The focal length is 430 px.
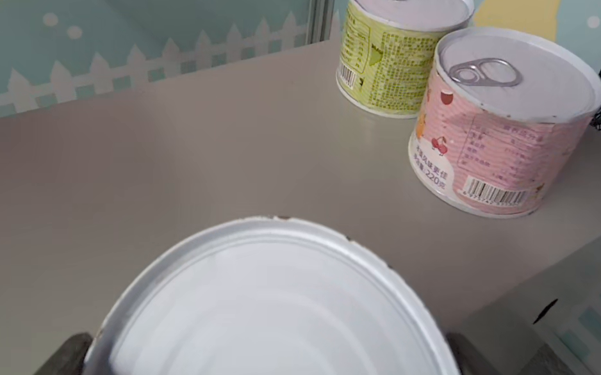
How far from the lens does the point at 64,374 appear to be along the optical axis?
0.291ft

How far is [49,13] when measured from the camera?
57.1cm

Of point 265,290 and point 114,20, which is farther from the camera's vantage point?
point 114,20

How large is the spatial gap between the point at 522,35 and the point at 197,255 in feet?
0.710

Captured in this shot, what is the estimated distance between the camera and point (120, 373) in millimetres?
88

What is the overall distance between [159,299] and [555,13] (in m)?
0.530

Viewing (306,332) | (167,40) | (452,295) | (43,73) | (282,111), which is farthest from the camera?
(167,40)

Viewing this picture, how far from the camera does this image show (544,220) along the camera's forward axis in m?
0.236

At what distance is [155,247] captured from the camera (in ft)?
0.664

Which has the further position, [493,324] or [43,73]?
[43,73]

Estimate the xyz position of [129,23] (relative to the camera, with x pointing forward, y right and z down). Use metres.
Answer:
(0.643, -0.277, -0.246)

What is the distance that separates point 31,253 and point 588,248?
0.886 ft

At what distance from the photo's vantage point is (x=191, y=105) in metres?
0.271

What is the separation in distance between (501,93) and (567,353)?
51.7 cm

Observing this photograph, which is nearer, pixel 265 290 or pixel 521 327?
pixel 265 290

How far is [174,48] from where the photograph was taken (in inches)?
28.21

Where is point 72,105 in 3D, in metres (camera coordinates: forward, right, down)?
(0.260, -0.146, -0.049)

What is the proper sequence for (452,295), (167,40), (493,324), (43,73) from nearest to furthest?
(452,295)
(493,324)
(43,73)
(167,40)

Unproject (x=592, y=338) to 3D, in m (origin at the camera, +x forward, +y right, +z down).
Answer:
(0.578, 0.346, 0.163)

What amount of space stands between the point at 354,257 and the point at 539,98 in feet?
0.492

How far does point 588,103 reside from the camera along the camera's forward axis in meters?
0.196

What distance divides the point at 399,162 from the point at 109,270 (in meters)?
0.162

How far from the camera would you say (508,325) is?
0.252m
